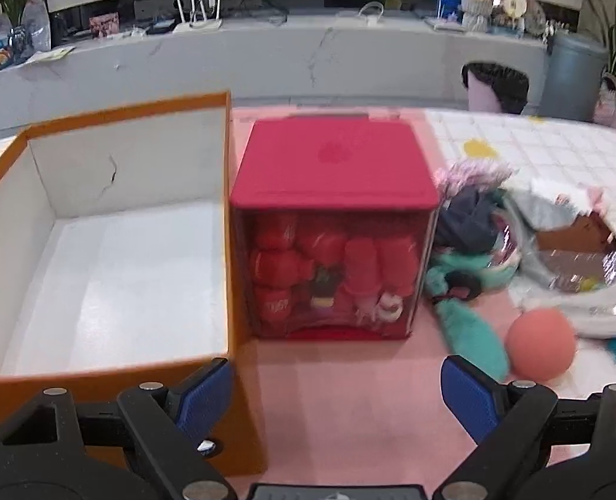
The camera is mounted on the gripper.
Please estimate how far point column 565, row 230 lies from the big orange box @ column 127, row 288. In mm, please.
385 millimetres
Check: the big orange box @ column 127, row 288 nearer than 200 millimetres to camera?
No
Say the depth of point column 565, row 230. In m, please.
Point column 565, row 230 sits about 0.355 metres away.
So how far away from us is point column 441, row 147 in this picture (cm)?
52.9 centimetres.
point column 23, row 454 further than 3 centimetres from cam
Yes
